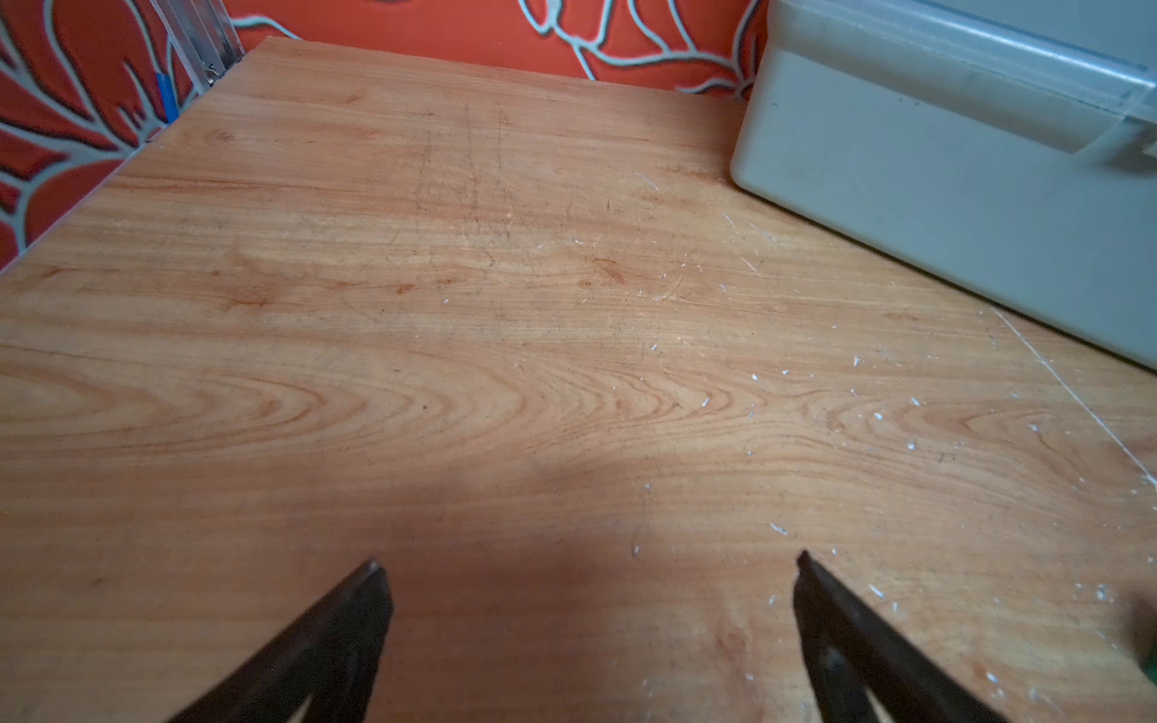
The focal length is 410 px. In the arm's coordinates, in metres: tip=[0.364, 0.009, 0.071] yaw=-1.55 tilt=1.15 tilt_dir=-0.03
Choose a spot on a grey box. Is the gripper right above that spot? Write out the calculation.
Grey box: at (939, 174)
Where the gripper would land: (567, 618)
Gap right in the image ≈ 0.212 m
Gap up in the image ≈ 0.208 m
Image right, in the arm's axes = (cos(yaw), sin(yaw)) = (cos(-1.55), sin(-1.55)) = (0.021, -1.000)
Image up, in the arm's axes = (-sin(yaw), cos(yaw)) = (1.000, 0.021)
Move = gap right × image right + gap up × image up = 0.212 × (0.021, -1.000) + 0.208 × (1.000, 0.021) = (0.212, -0.208) m
Target = tip + move = (0.364, 0.009) + (0.212, -0.208) = (0.576, -0.199) m
Distance to move = √(0.212² + (-0.208)²) = 0.297 m
Lined up (within 0.02 m)? 0.297 ≥ 0.02, so no
